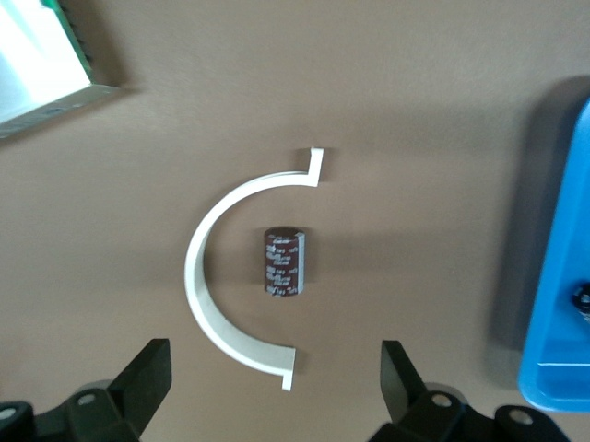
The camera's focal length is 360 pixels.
> how long is the dark brown electrolytic capacitor actually, not in the image
Use metres. Format: JSON
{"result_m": 0.051}
> How far should the jaws open to grab the dark brown electrolytic capacitor in metres? Format: JSON
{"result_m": 0.028}
> Please tell me the depth of the dark brown electrolytic capacitor as seen from the camera. Use metres. Format: JSON
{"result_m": 0.257}
